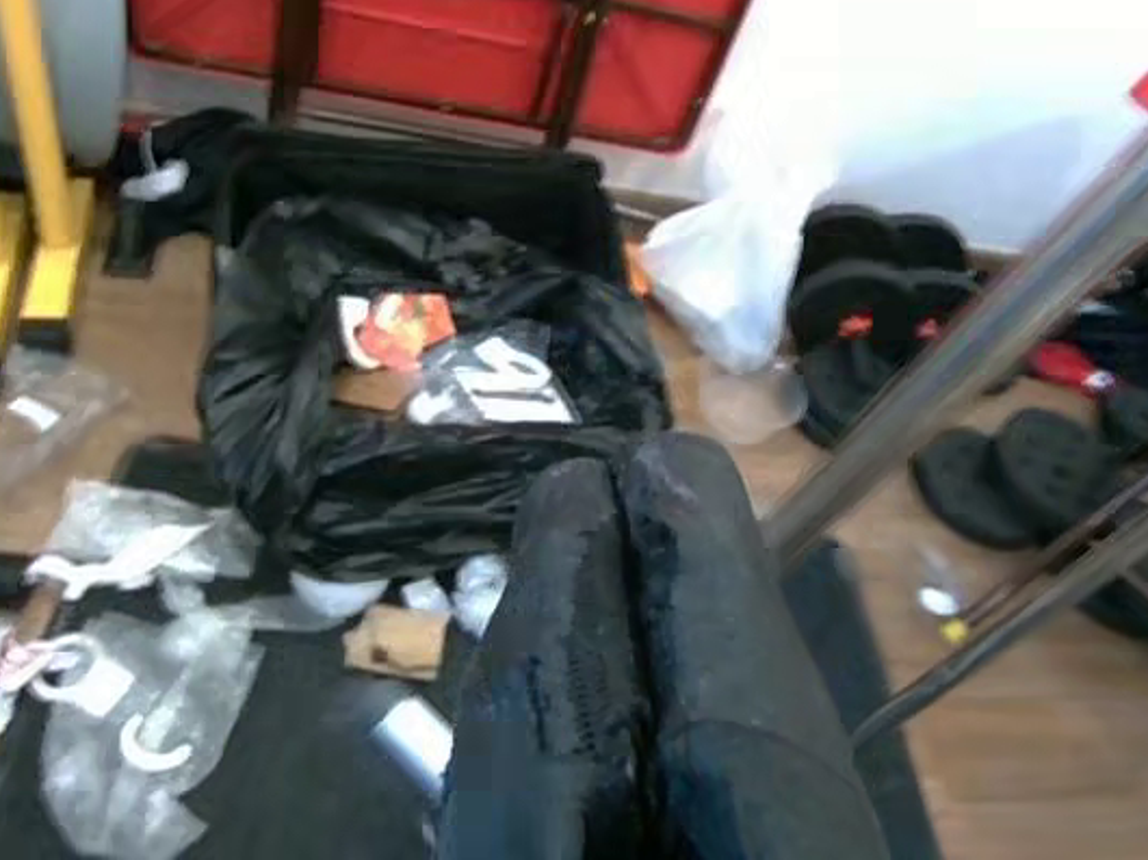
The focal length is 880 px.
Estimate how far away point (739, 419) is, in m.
1.236
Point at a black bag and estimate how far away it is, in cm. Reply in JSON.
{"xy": [351, 492], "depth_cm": 84.5}
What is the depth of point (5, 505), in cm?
85.7
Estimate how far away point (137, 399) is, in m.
0.978
